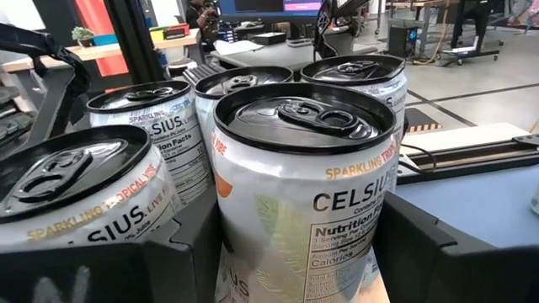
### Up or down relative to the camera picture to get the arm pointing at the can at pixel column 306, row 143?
up

